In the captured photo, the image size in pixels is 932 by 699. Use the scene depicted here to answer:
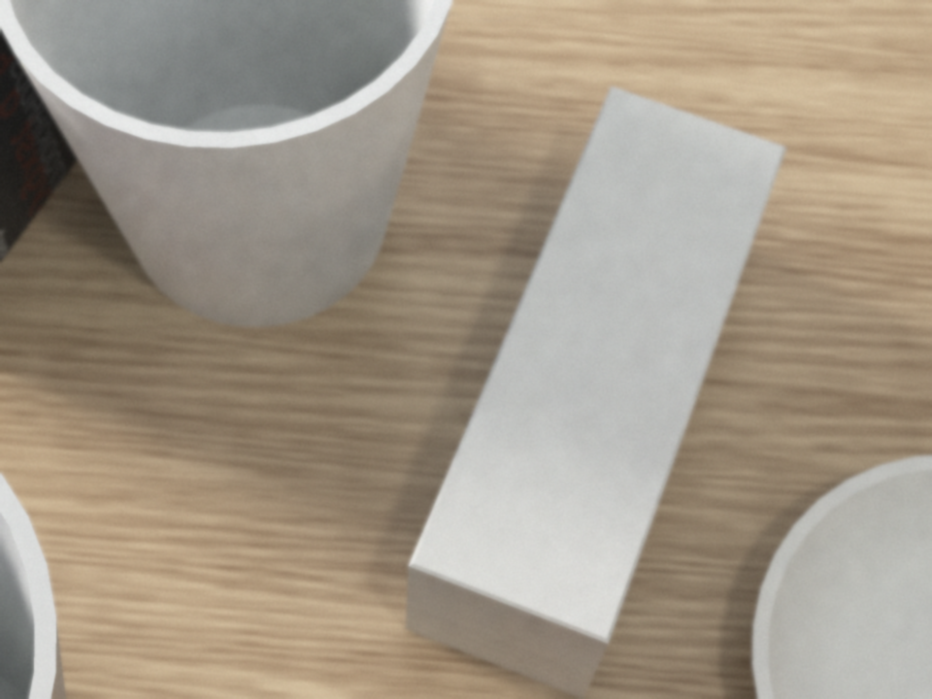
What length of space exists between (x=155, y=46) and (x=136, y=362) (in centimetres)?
6.8

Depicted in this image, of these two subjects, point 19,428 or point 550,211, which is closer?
point 19,428

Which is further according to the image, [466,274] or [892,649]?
[466,274]

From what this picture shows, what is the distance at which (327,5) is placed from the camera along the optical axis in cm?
36.1

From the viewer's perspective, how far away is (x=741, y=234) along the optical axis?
0.341m

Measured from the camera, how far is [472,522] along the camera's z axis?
31.3cm

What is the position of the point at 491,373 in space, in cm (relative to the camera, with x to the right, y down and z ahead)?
(0.5, 0.5, 32.6)

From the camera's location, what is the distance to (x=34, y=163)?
0.370m

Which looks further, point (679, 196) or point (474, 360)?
point (474, 360)

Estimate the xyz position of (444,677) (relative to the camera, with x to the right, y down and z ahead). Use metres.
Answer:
(-0.004, 0.066, 0.344)

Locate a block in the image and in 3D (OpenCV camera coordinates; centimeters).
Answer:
(591,394), at (2.4, 0.9, 32.5)

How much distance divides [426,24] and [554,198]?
10.2 centimetres

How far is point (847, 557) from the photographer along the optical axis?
34.8cm

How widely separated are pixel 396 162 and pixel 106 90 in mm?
68

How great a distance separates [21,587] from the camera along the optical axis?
0.263 metres

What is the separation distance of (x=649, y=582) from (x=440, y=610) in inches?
2.03

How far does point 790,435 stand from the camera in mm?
370

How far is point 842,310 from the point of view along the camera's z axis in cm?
38.3
